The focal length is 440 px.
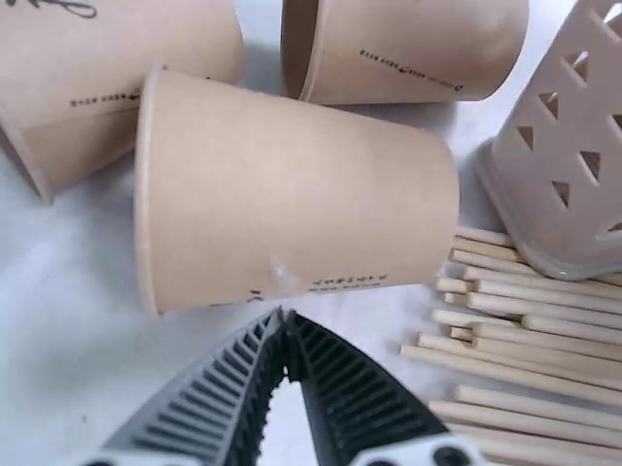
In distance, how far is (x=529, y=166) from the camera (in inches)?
6.42

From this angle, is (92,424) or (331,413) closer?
(331,413)

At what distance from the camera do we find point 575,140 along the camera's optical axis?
0.455 feet

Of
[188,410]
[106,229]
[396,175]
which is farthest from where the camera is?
[106,229]

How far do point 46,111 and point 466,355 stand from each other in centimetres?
14.9

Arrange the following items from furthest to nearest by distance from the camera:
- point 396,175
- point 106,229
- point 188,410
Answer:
point 106,229 > point 396,175 > point 188,410

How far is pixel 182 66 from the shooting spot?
0.14 meters

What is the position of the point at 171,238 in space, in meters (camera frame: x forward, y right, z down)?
(0.101, -0.032, 0.001)

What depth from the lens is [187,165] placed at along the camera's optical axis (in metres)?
0.10

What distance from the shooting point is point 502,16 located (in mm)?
162

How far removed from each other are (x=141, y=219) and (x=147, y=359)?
68mm

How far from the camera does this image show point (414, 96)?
0.18 metres

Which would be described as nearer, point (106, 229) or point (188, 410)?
point (188, 410)

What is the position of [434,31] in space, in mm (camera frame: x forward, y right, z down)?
(156, 43, -71)

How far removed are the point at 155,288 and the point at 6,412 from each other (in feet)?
0.25

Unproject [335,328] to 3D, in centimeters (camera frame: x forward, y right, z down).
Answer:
(15.5, 0.8, 3.4)

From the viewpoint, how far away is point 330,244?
0.12m

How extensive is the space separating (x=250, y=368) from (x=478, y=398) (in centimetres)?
8.6

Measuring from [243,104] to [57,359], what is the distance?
104mm

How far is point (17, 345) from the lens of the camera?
145mm

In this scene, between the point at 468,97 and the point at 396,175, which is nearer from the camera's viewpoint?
the point at 396,175

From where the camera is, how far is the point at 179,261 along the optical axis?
0.344ft

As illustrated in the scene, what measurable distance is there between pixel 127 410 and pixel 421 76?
6.20 inches
